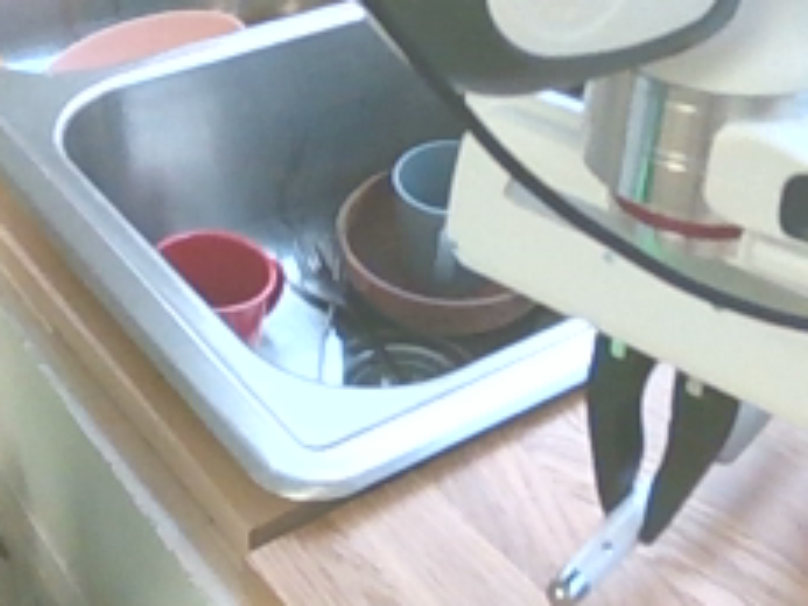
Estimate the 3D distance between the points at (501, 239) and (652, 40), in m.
0.174
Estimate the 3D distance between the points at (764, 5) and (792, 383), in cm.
13.7
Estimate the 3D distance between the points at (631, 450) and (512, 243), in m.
0.099
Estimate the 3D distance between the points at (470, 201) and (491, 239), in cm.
1.7
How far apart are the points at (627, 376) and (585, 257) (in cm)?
5.4
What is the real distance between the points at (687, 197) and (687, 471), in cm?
13.6
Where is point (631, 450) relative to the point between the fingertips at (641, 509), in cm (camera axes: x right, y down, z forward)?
-0.8, -2.7, -1.7
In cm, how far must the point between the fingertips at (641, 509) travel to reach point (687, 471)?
4.8
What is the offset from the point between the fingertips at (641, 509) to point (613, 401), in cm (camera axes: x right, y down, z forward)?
-1.8, -4.8, -3.0
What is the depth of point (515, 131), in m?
0.514
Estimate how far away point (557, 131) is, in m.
0.501
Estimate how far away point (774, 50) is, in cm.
41.4
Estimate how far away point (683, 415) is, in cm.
52.1
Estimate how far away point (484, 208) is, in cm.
54.2
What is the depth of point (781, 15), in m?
0.409
